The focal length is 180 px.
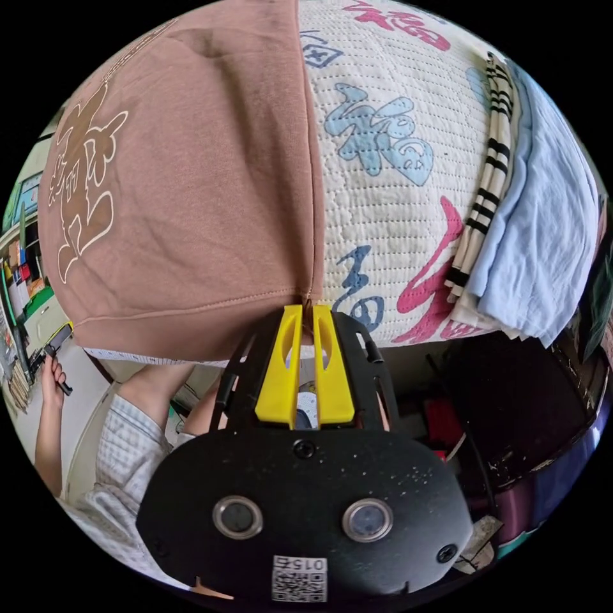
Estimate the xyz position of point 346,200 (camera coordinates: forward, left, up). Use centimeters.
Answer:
(14.3, -3.5, 10.1)

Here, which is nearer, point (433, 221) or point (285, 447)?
point (285, 447)

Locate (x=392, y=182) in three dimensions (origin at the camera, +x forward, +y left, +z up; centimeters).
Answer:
(12.8, -7.6, 11.6)

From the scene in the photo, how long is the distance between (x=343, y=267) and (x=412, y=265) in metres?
0.077

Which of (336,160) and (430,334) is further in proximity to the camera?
(430,334)

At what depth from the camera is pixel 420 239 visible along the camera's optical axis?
6.10 inches

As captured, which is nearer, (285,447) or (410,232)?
(285,447)

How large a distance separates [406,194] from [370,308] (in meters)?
0.127

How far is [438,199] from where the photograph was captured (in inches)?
5.19

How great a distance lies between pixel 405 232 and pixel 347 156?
0.089 meters

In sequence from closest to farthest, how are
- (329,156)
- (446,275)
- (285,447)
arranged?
(285,447) < (329,156) < (446,275)

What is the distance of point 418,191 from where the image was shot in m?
0.128

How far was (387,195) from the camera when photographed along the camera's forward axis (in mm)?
136

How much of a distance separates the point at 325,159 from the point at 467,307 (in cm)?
22.2

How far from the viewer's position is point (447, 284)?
0.583ft

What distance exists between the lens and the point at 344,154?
4.68 inches

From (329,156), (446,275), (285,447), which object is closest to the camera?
(285,447)

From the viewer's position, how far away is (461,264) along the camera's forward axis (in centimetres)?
15.9

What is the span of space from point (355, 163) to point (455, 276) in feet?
0.545

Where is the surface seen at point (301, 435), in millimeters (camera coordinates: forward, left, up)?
(49, 2, -39)

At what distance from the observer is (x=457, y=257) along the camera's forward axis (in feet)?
0.528

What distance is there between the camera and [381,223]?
0.499 ft

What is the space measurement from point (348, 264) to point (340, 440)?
160mm
